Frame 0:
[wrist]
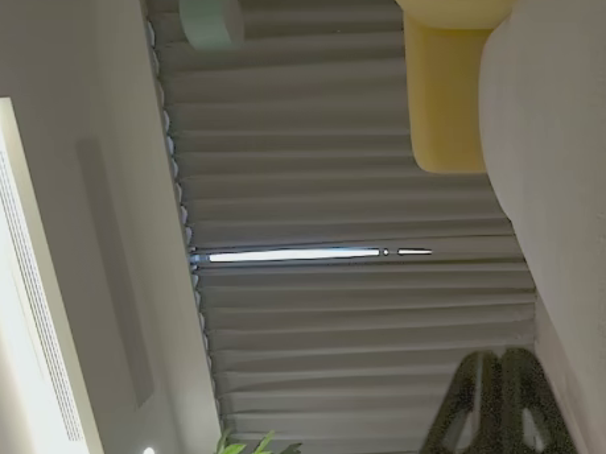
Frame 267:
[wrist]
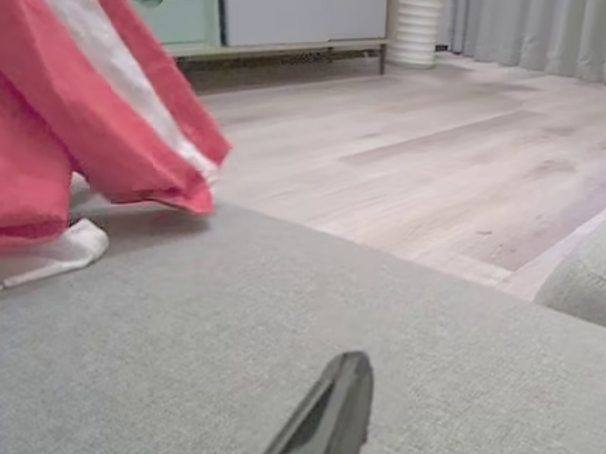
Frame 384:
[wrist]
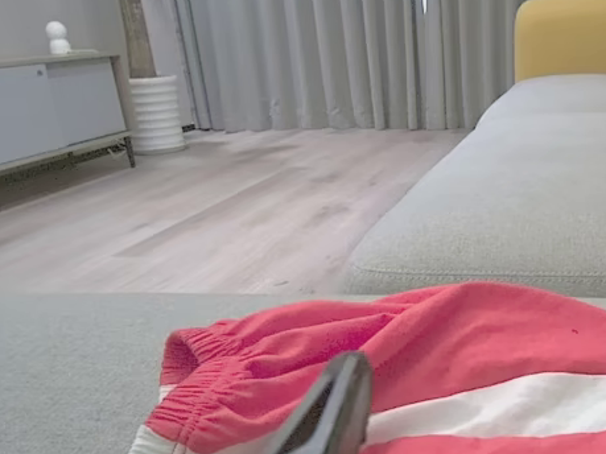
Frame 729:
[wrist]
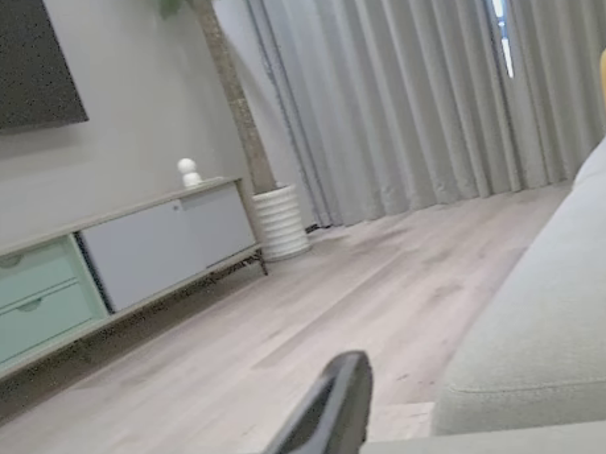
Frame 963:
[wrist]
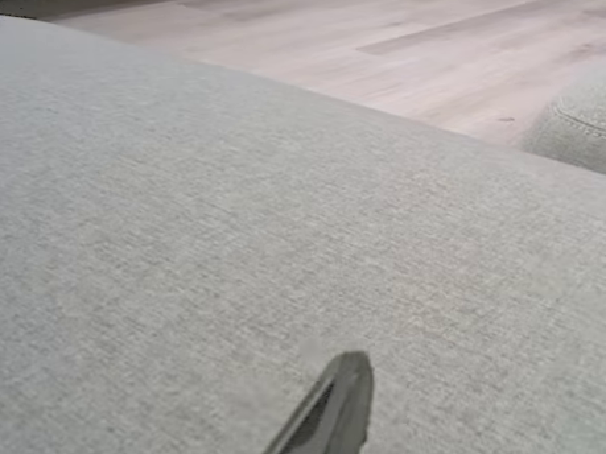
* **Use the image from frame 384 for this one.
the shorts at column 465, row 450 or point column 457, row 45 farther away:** Point column 457, row 45
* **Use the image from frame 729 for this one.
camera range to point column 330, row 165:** 14.1 feet
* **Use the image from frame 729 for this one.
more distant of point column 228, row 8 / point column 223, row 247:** Point column 228, row 8
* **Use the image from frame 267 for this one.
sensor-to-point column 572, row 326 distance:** 1.1 feet
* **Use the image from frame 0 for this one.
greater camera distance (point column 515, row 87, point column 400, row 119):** Point column 400, row 119
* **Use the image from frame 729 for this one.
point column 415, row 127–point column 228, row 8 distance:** 4.0 feet
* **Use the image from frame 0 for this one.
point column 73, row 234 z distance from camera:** 11.9 feet
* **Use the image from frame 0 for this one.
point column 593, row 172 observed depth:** 1.9 feet
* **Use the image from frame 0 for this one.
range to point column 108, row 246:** 12.8 feet
